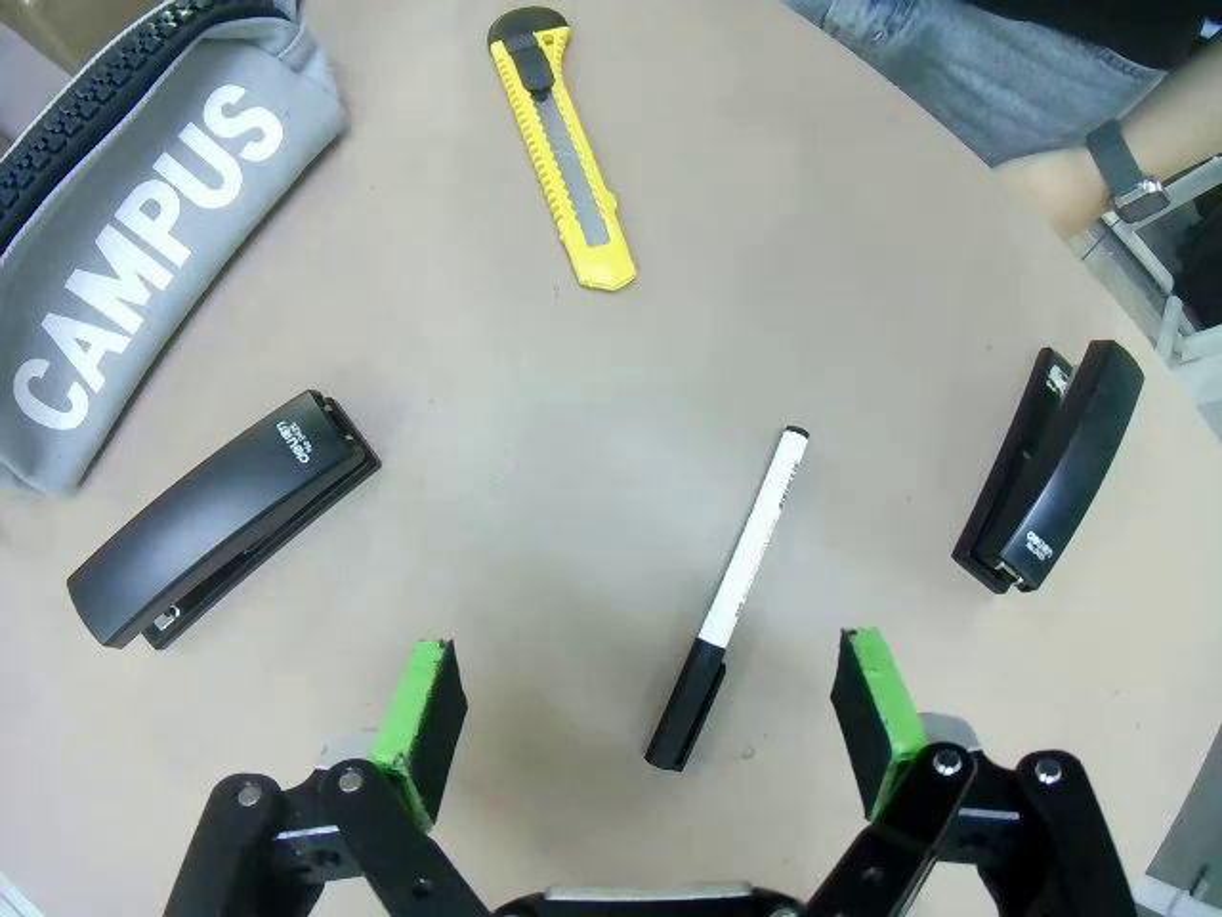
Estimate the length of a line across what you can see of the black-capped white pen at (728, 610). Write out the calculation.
True span ≈ 14.1 cm
Opposite edges: (661, 769), (805, 430)
Span in the image = sqrt((805 - 661)^2 + (769 - 430)^2) = 368 px
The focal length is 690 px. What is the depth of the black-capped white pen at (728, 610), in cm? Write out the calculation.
Depth = focal length * true span / span in the image = 690 * 14.1 / 368 = 26.4 cm
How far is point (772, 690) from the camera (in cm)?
25.2
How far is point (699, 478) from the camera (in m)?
0.26
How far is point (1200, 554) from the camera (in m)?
0.29
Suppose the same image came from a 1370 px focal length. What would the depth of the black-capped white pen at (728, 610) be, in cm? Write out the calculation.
Depth = focal length * true span / span in the image = 1370 * 14.1 / 368 = 52.5 cm
